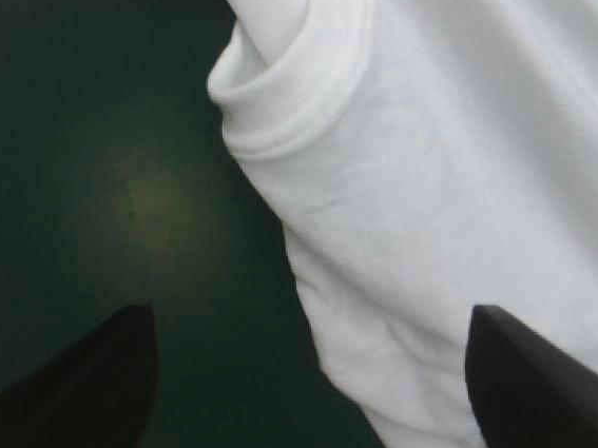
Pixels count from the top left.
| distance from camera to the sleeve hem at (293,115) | 187 mm |
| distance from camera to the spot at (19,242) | 223 mm |
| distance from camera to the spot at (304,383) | 225 mm |
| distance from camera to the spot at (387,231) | 196 mm |
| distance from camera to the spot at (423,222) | 195 mm |
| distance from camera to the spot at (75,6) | 194 mm |
